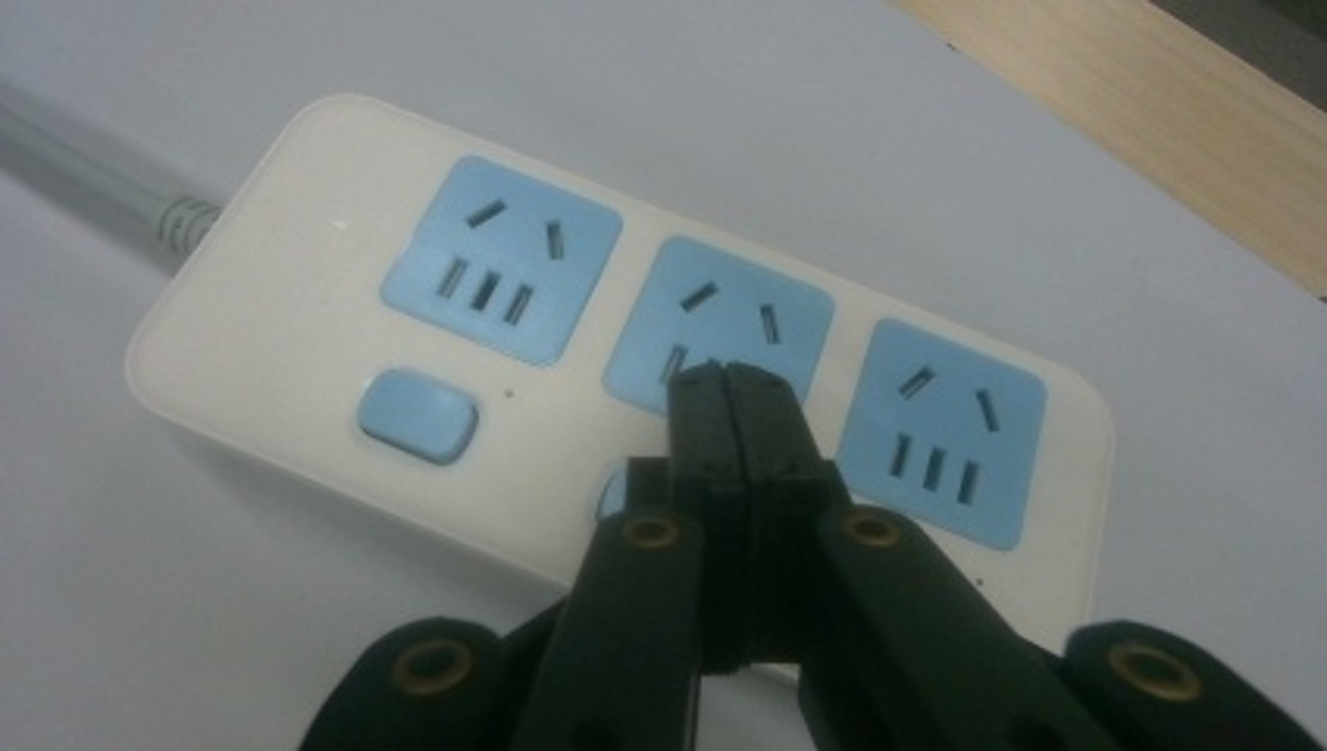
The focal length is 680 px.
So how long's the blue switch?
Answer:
Around 0.019 m, longest side.
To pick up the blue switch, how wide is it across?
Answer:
It measures about 0.013 m.
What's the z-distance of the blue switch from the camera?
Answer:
The blue switch sits about 0.112 m away.
